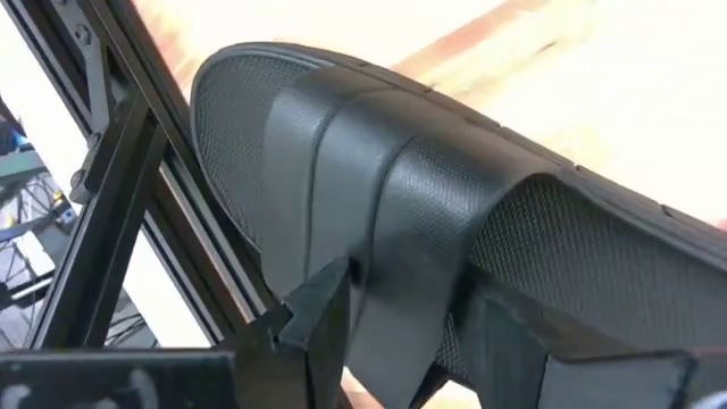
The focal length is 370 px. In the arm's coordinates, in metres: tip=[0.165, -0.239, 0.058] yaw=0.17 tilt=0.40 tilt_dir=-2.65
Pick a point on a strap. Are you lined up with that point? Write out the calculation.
Strap: pixel (386, 285)
Where the gripper would land: (400, 271)
Error right in the image: about -0.001 m
Error up in the image: about 0.001 m
Image right, in the arm's axes = (cos(yaw), sin(yaw)) = (cos(0.17), sin(0.17)) = (0.986, 0.169)
Image up, in the arm's axes = (-sin(yaw), cos(yaw)) = (-0.169, 0.986)
Move = error right * image right + error up * image up = -0.001 * (0.986, 0.169) + 0.001 * (-0.169, 0.986) = (-0.001, 0.001) m
Target = tip + move = (0.165, -0.239) + (-0.001, 0.001) = (0.164, -0.238) m
Distance to move = sqrt((-0.001)^2 + 0.001^2) = 0.001 m
Lined up (within 0.02 m)? 0.001 < 0.02, so yes
